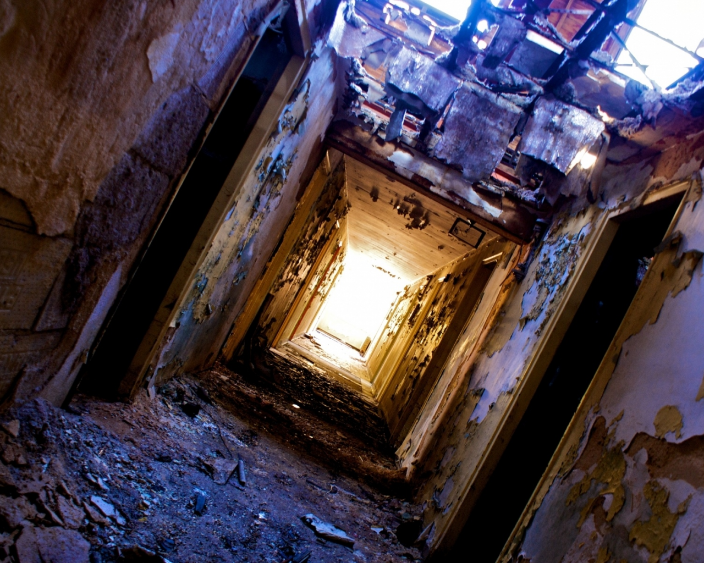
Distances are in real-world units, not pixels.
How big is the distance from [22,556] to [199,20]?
1853 mm

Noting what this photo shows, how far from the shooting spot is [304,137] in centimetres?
346

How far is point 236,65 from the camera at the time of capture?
1.99m

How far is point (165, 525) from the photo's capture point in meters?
1.77

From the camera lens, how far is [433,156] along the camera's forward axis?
3598 millimetres

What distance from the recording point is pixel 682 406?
5.10 ft

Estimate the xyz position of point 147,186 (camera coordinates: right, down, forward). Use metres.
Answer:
(-0.91, -0.42, 1.86)

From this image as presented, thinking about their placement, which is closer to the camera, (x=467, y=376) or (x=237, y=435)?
(x=237, y=435)

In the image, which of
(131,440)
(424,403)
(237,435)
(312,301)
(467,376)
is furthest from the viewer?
(312,301)

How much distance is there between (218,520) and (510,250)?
376 centimetres

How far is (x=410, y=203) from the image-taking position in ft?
19.7

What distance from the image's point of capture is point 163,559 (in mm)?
1539

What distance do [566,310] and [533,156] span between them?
47.4 inches

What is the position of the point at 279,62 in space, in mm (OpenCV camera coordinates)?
(-455, -1364, 2619)

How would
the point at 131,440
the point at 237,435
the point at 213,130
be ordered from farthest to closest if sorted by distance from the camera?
the point at 237,435 → the point at 213,130 → the point at 131,440

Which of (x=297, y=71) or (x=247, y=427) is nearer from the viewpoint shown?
(x=297, y=71)

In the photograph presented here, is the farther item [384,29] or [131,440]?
[384,29]

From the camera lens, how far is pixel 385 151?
4.00 meters

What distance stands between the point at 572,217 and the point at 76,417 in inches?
143

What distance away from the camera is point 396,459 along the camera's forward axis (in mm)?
4781

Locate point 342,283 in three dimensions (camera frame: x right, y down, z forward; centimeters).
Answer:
(-43, 9, 1875)

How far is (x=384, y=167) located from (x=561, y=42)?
172cm

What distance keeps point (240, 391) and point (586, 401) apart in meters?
3.35
